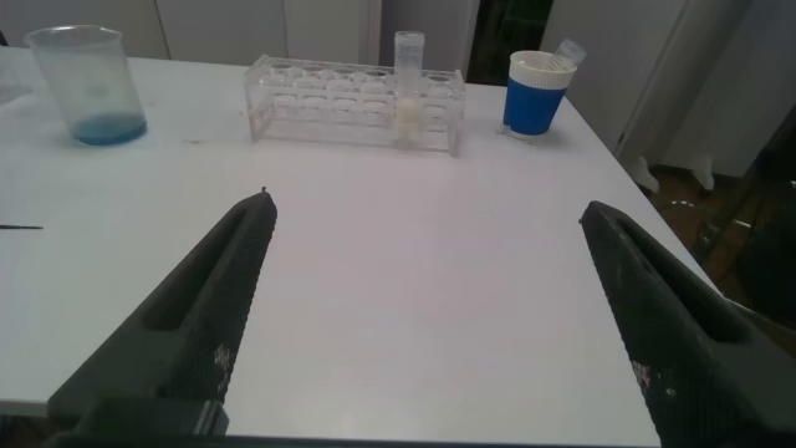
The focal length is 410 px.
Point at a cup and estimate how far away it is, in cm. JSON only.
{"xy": [537, 85], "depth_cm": 45.9}
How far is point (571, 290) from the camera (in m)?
0.312
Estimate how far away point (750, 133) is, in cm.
165.4
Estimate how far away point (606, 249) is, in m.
0.104
